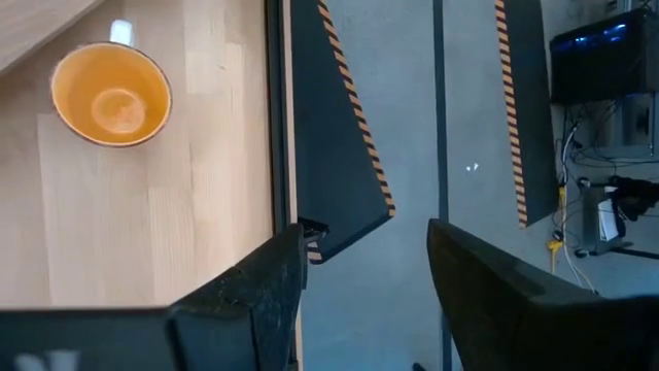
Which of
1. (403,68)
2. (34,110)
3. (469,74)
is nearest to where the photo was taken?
(34,110)

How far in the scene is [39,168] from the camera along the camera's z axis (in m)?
0.33

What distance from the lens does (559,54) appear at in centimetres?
205.4

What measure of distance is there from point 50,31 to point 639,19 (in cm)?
246.6

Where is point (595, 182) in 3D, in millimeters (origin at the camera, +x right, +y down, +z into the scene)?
(1802, -6, 2228)

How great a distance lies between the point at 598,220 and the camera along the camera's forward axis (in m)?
2.15

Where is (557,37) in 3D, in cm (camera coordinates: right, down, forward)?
(142.8, -90.6, 205.8)

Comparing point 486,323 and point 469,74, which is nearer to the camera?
point 486,323

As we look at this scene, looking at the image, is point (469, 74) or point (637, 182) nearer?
point (469, 74)

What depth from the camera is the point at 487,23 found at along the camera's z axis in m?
1.80

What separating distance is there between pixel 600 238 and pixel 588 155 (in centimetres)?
55.3

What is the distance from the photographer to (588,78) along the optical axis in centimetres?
191.8

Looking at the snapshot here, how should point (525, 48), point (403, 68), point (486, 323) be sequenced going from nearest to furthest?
point (486, 323) < point (403, 68) < point (525, 48)

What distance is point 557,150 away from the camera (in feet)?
7.10

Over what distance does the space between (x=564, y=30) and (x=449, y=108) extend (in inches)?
47.79

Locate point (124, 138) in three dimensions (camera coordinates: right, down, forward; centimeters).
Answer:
(-21.1, -4.7, 34.5)

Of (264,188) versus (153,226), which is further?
(264,188)

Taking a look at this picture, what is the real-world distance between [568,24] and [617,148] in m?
0.87

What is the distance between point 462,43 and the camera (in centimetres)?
172.0

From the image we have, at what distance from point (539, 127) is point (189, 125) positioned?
7.343ft

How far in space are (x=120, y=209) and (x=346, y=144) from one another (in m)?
1.10

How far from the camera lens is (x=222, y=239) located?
0.41 meters

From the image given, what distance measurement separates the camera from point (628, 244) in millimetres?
2325
